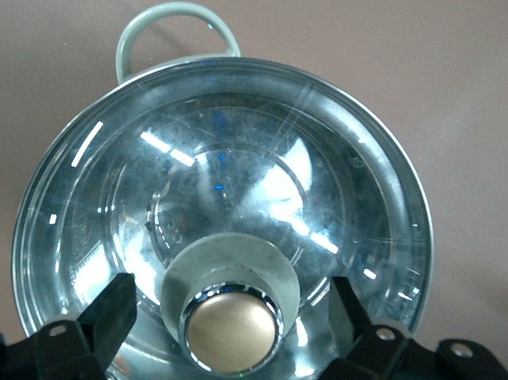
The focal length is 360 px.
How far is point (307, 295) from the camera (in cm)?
25.1
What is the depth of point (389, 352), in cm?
9.8
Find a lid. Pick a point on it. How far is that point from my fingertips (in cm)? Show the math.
Where the fingertips would meet: at (233, 297), depth ≈ 16.4 cm
Lid: at (210, 145), depth ≈ 23.4 cm
Forward = object depth − fingertip depth = 23.4 − 16.4 = 7.0 cm
Right of the fingertips ≈ -1.9 cm
Down from the fingertips ≈ -7.4 cm
Straight-line distance = √(forward² + right² + down²) = √(7.0² + (-1.9)² + (-7.4)²) = 10.4 cm
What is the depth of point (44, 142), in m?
0.319
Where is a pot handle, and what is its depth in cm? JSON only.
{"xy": [145, 18], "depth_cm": 19.1}
